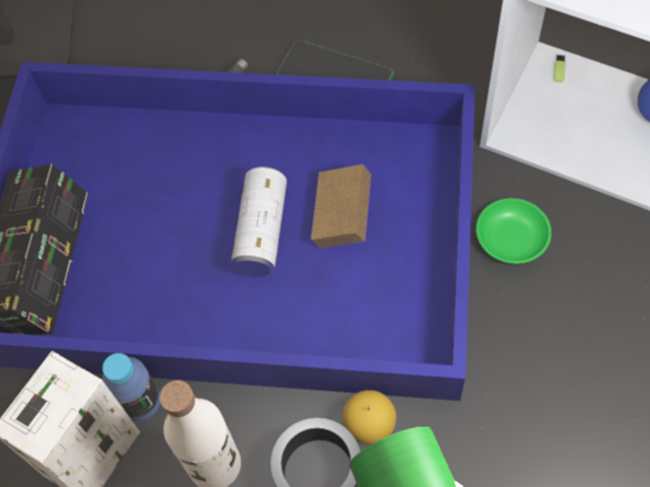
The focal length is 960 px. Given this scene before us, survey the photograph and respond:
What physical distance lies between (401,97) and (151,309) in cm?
41.9

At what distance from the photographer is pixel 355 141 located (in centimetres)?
128.6

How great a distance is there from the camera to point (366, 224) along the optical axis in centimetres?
119.5

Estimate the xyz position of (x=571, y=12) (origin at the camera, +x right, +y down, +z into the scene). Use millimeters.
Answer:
(257, -241, 998)

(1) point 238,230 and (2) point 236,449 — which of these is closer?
(2) point 236,449

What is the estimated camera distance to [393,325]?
1.157 metres

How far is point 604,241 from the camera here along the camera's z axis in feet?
3.933

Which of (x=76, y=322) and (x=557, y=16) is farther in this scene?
(x=557, y=16)

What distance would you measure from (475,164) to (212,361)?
44.2 cm

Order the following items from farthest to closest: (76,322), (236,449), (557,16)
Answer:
(557,16)
(76,322)
(236,449)

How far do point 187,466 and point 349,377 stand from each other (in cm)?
20.5

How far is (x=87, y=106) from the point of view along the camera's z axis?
1.337 meters

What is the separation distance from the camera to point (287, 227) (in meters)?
1.229

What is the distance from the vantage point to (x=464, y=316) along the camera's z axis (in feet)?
3.542

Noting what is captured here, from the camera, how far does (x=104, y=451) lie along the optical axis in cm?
104.6

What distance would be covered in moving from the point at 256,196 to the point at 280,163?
0.100m

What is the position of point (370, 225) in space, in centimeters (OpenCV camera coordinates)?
(5.8, -2.3, 122.4)
